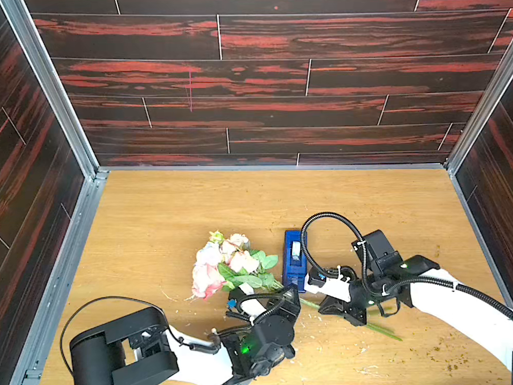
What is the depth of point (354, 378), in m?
0.829
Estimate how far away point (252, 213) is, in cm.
110.8
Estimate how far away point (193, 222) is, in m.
1.094
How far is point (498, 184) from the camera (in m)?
1.022
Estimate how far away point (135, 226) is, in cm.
108.3
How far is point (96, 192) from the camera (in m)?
1.193
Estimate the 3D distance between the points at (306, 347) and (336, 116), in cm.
63.1
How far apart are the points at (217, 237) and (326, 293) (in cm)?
25.9
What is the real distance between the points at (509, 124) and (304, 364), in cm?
80.2
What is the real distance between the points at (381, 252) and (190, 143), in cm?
70.0
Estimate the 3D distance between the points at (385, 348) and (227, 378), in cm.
42.8
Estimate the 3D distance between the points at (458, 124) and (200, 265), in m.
0.876
